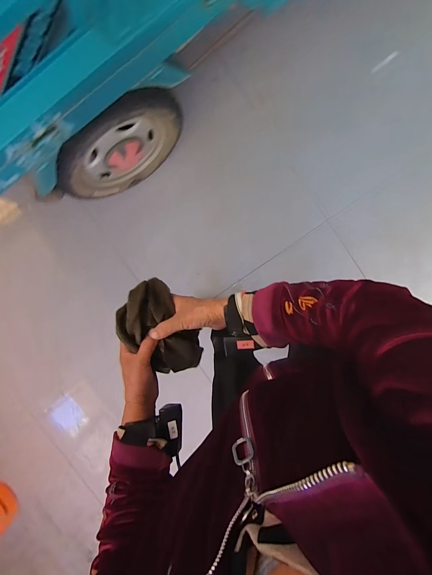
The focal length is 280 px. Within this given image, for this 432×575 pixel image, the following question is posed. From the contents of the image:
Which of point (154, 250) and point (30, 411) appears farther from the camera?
point (30, 411)

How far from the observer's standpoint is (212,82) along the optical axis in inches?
41.97

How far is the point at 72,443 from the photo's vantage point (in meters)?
1.449

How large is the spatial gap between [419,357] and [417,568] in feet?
0.456

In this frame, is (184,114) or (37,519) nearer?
(184,114)

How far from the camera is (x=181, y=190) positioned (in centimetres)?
119.7

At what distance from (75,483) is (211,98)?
1.977 meters

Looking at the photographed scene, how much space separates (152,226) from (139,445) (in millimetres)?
1007

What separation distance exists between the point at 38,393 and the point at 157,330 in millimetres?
1387

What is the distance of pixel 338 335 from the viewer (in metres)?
0.300

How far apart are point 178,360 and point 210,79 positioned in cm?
110.6

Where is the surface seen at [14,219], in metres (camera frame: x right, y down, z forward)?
(-1.057, -0.356, 1.448)

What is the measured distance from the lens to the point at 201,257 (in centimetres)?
122.4

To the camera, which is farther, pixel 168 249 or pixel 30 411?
pixel 30 411

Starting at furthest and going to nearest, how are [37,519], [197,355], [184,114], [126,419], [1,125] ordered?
1. [37,519]
2. [184,114]
3. [1,125]
4. [197,355]
5. [126,419]

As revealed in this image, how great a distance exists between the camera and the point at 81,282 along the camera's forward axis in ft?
4.968

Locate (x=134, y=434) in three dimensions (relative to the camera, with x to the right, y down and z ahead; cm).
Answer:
(-11.4, 20.5, 38.5)

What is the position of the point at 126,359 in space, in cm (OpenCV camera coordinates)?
(-14.5, 11.6, 44.6)

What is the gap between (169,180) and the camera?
1.177 metres

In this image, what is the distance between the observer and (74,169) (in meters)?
0.860

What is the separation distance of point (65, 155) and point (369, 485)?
95.0cm

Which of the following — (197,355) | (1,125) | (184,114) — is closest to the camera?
(197,355)

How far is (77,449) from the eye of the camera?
4.805 ft
